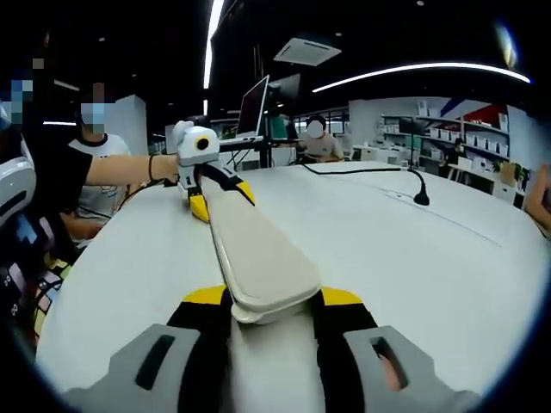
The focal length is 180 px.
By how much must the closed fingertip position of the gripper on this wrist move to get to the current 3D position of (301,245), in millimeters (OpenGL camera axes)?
(19, 14, -60)

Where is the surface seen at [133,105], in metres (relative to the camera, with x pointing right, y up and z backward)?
(-3.206, 2.324, -2.754)

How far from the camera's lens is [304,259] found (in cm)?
11.5

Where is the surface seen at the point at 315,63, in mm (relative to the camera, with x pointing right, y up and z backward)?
(805, 2743, -2613)

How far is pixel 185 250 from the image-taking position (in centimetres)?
18.0

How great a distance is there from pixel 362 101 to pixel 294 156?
4.431m

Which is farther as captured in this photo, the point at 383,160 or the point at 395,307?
the point at 383,160

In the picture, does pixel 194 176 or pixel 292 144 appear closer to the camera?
pixel 194 176

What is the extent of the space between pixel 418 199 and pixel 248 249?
341 millimetres

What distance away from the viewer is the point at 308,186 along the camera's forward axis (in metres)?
0.421

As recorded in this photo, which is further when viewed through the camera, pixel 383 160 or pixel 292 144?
pixel 383 160

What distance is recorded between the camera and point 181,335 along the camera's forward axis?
0.052 metres

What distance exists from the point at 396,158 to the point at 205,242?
12.708 feet

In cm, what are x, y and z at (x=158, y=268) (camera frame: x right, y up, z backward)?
(-11.5, -6.2, -14.9)

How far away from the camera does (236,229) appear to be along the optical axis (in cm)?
15.9

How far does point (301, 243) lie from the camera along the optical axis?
192mm

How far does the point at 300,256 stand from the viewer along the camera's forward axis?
4.63 inches

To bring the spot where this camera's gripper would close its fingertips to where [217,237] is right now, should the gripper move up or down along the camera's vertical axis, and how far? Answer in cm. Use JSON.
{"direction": "up", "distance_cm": 2.8}

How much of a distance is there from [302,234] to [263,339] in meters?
0.138

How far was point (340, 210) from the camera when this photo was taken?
274mm

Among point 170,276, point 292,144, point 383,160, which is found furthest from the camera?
point 383,160

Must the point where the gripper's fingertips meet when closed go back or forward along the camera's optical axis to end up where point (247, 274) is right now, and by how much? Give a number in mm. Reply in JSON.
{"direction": "back", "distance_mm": 25}

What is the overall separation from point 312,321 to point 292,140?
188.7 centimetres

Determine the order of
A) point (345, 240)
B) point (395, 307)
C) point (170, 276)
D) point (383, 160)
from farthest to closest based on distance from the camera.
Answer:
1. point (383, 160)
2. point (345, 240)
3. point (170, 276)
4. point (395, 307)

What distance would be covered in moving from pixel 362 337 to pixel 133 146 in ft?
15.119

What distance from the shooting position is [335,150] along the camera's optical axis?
2122 millimetres

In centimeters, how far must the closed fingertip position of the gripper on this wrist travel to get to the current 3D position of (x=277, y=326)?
3.8
